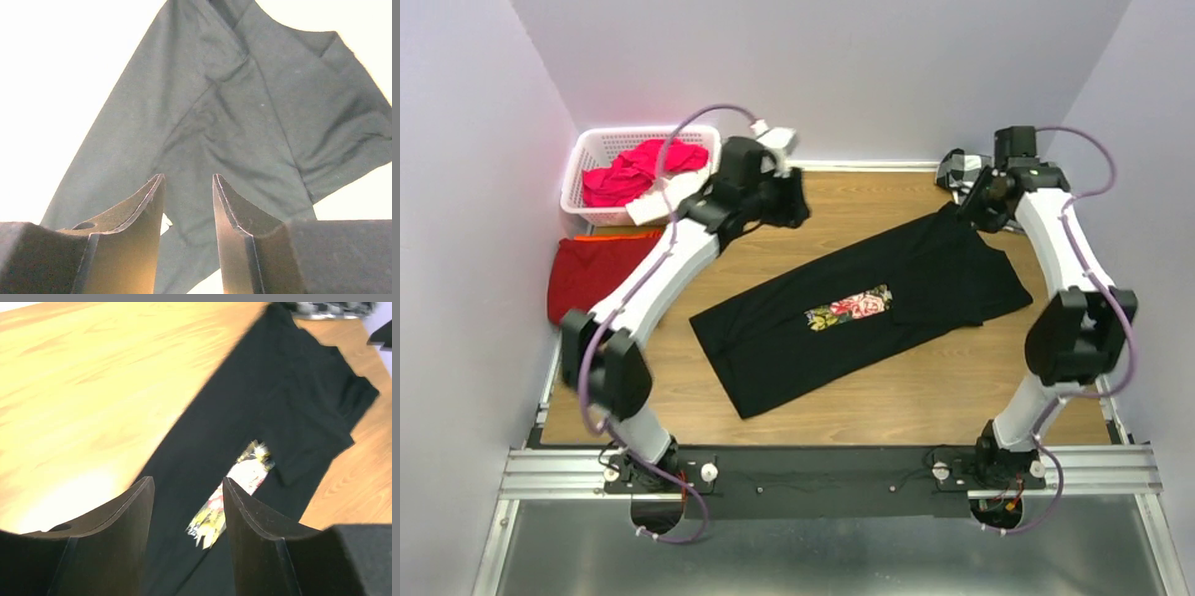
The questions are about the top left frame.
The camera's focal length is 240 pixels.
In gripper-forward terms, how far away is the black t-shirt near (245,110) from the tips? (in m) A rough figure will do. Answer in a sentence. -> Measured along the approach axis, the fingertips are short of the black t-shirt near (245,110) by 0.14 meters.
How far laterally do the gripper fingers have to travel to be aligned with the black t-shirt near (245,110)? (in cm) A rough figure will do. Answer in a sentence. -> The arm's lateral step to align the jaws with the black t-shirt near (245,110) is 6 centimeters right.
